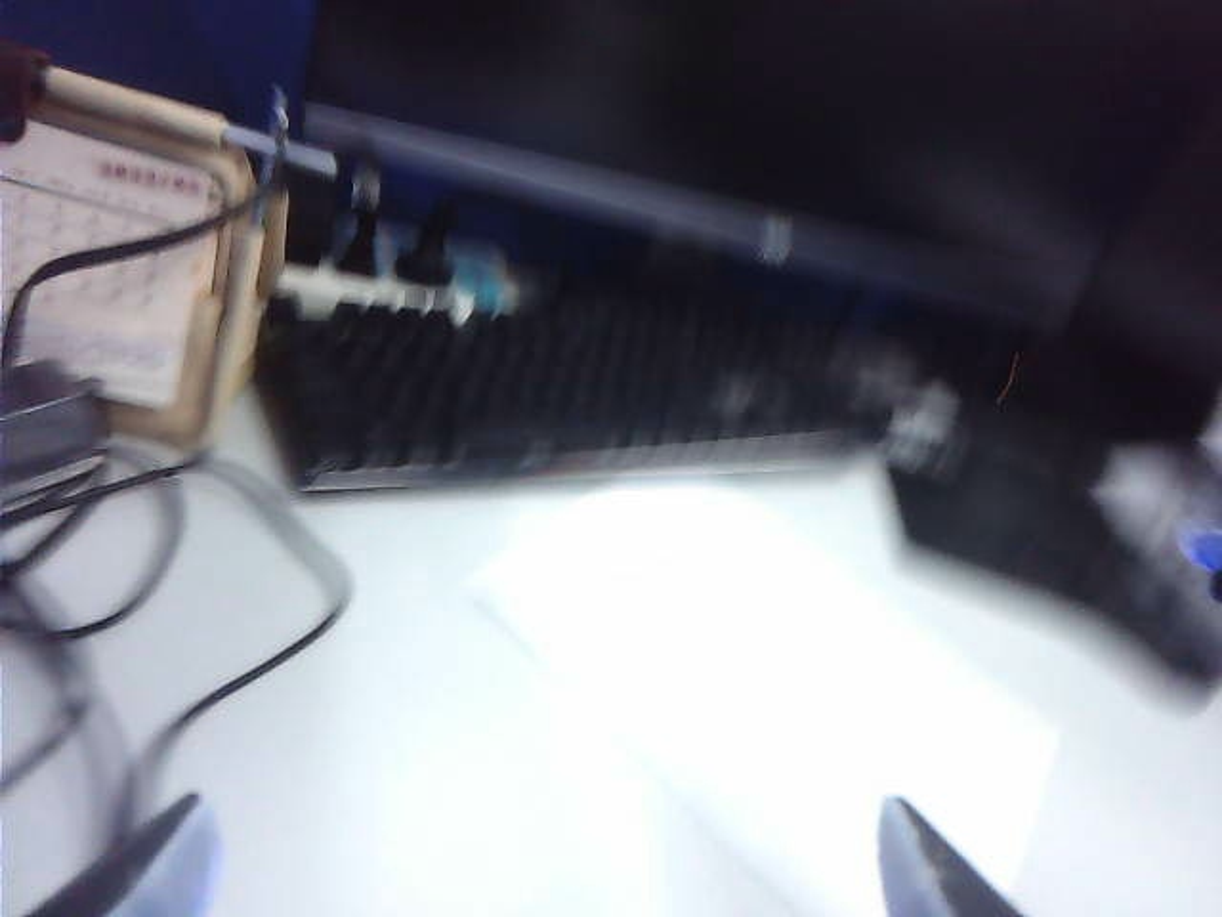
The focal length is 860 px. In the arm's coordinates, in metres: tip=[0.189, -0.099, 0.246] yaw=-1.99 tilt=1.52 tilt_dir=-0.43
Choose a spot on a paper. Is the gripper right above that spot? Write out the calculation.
Paper: pixel (79, 191)
Spot straight below the gripper: below the image
Gap right in the image ≈ -0.208 m
Gap up in the image ≈ 0.309 m
Image right, in the arm's axes = (cos(yaw), sin(yaw)) = (cos(-1.99), sin(-1.99)) = (-0.407, -0.913)
Image up, in the arm's axes = (-sin(yaw), cos(yaw)) = (0.913, -0.407)
Move = gap right × image right + gap up × image up = -0.208 × (-0.407, -0.913) + 0.309 × (0.913, -0.407) = (0.367, 0.064) m
Goal = tip + move = (0.189, -0.099) + (0.367, 0.064) = (0.556, -0.035) m
Length of the move = √(0.367² + 0.064²) = 0.373 m
Lined up (within 0.02 m)? 0.373 ≥ 0.02, so no
